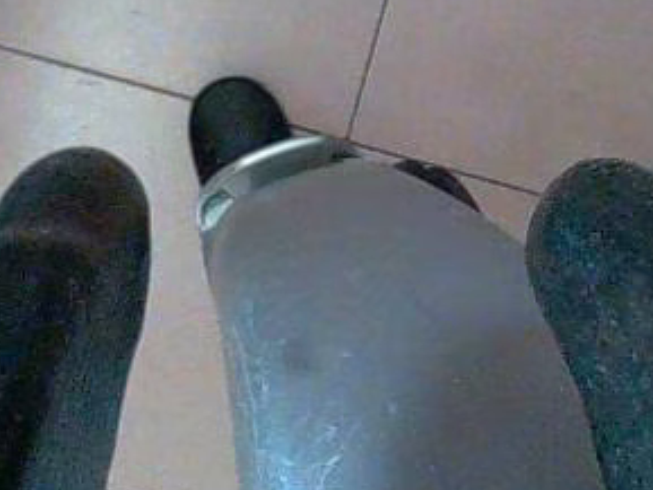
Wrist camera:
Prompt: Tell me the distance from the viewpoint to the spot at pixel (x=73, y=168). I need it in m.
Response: Roughly 0.091 metres from the viewpoint.

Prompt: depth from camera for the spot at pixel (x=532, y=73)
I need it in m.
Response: That's 0.625 metres.

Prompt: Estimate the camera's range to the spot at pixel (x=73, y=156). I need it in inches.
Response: The depth is 3.7 inches.

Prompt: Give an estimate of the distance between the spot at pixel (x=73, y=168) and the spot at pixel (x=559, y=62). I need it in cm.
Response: Best guess: 57.7 centimetres.

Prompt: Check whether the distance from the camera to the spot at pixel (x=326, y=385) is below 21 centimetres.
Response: Yes.

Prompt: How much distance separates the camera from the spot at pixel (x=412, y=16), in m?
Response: Approximately 0.610 metres.

